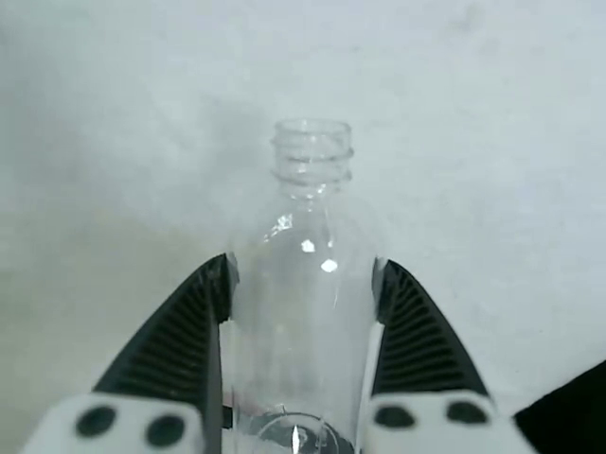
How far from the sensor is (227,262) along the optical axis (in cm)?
13.6

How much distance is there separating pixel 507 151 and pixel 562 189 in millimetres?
27

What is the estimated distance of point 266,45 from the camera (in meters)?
0.136

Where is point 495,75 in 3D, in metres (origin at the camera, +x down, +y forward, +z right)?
(-0.050, 0.141, 0.059)

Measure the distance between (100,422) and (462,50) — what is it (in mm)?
140

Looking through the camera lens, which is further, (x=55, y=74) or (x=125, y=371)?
(x=55, y=74)

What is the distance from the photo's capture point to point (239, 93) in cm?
14.0

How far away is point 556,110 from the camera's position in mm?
145

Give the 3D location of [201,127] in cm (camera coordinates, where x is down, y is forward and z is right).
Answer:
(-3.4, 14.4, -3.9)

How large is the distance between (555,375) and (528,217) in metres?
0.076

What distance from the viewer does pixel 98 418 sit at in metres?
0.073

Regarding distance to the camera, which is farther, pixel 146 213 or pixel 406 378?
pixel 146 213

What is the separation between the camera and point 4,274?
6.34 inches

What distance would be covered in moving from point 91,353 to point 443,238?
14.6 centimetres

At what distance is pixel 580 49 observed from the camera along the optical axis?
0.456ft

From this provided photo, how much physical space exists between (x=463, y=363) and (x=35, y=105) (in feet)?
0.497

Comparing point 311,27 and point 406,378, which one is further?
point 311,27

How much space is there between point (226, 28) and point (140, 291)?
10.0 cm

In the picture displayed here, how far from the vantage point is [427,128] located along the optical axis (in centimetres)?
14.6

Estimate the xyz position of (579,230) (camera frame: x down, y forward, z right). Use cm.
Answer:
(0.1, 16.1, 9.9)

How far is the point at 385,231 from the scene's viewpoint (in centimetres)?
15.8
